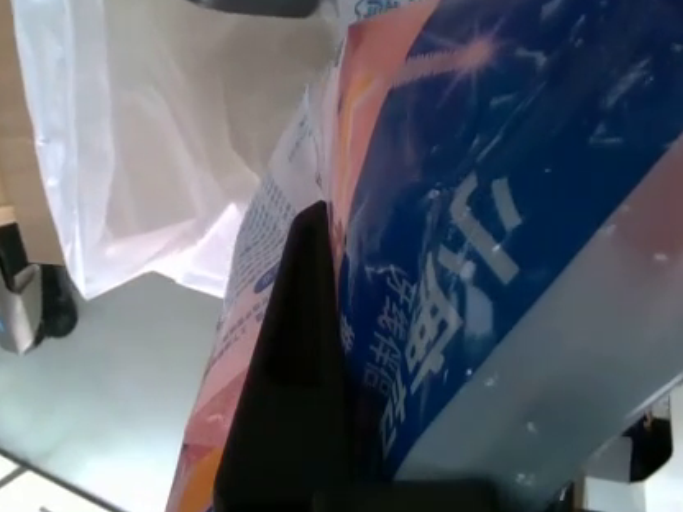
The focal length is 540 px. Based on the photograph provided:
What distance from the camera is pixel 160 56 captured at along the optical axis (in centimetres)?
31.0

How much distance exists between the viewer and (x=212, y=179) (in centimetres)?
36.0

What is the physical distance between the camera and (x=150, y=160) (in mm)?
313

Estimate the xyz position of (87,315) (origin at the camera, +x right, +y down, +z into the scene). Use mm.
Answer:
(-973, 229, 1979)

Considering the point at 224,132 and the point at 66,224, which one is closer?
the point at 66,224

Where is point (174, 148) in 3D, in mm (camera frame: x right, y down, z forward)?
(-107, -69, 334)

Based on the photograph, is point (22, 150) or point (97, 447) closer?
point (22, 150)

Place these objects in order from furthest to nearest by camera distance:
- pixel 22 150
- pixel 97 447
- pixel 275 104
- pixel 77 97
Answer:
pixel 97 447 → pixel 22 150 → pixel 275 104 → pixel 77 97

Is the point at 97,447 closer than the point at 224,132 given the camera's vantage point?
No

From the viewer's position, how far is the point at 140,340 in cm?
185.2

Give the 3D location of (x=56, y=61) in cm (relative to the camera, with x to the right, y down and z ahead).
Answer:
(-12.7, -8.7, 22.9)

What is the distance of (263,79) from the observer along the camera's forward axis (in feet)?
1.105

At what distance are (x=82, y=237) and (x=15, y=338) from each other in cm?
177.9

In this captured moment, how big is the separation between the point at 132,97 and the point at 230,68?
81mm

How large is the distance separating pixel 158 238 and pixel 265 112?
106mm

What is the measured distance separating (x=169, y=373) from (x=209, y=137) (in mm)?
1608

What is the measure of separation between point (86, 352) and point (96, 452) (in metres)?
0.478

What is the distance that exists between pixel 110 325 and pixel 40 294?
0.267m

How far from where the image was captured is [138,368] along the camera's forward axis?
1892mm

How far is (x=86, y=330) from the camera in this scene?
2.010m

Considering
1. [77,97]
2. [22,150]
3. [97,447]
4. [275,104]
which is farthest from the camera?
[97,447]

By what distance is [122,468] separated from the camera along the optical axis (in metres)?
2.118

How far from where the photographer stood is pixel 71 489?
2447mm
